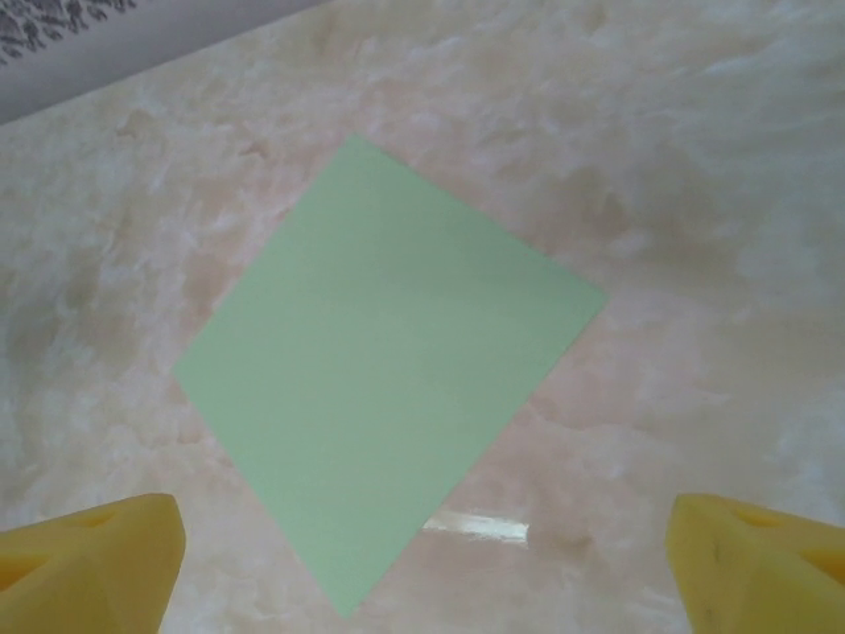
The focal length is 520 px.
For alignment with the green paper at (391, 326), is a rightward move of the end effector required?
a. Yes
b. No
b.
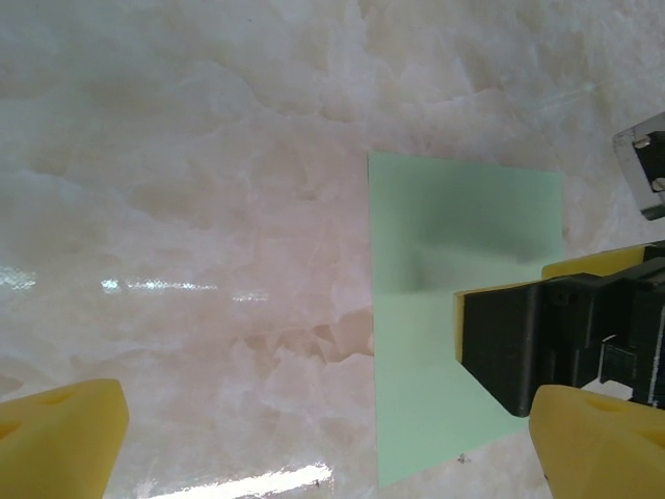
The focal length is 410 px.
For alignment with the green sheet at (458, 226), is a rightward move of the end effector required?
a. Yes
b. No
a.
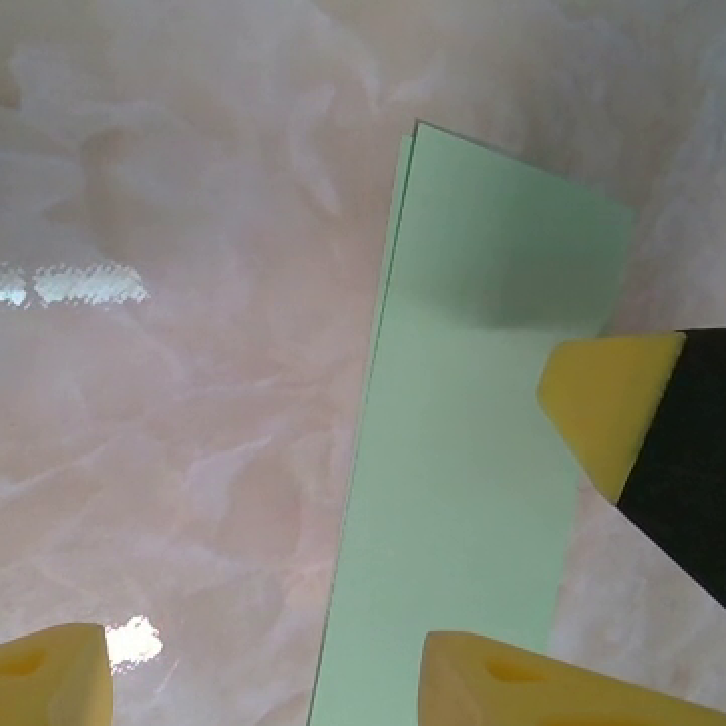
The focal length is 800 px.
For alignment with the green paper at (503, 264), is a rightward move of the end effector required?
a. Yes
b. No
a.
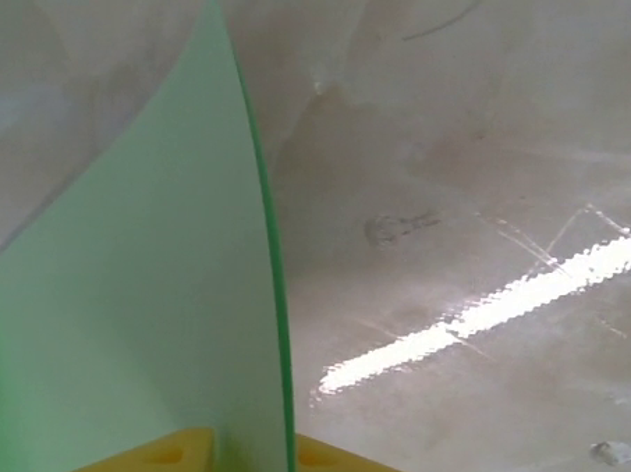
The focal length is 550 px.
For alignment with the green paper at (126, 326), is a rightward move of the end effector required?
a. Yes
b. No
b.
